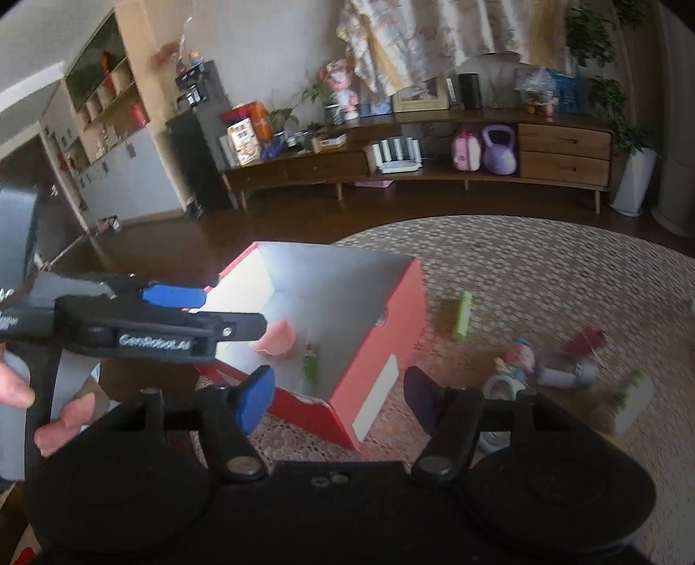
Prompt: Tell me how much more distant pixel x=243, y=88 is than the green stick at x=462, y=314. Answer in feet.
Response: Around 5.3 ft.

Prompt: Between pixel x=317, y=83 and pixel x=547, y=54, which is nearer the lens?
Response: Pixel x=547, y=54.

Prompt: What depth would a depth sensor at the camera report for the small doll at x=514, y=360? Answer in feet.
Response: Around 1.1 ft.

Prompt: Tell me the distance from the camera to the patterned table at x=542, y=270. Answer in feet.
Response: Around 1.5 ft.

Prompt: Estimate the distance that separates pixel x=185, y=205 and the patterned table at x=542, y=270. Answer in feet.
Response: Around 9.7 ft.

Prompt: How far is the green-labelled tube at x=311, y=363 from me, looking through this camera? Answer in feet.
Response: Around 1.4 ft.

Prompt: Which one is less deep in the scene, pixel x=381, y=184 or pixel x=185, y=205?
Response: Pixel x=381, y=184.

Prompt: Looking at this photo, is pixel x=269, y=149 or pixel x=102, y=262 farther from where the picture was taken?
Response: Pixel x=102, y=262.

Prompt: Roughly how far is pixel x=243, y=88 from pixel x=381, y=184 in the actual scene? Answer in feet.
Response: Around 4.3 ft.

